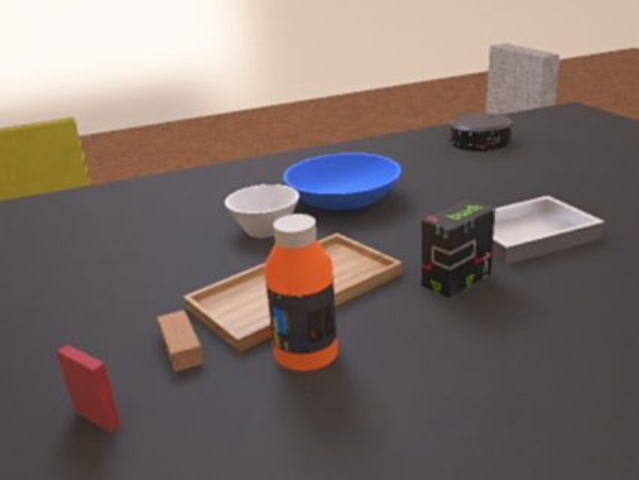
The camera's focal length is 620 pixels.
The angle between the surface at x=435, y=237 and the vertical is 0°.
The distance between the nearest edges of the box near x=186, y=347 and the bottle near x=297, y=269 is 5.6 centimeters.
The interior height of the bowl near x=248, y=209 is 3.6 centimeters.
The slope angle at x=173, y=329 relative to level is 1°.
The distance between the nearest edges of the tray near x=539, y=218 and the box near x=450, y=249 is 2.4 centimeters.
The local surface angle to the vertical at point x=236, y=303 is 90°.
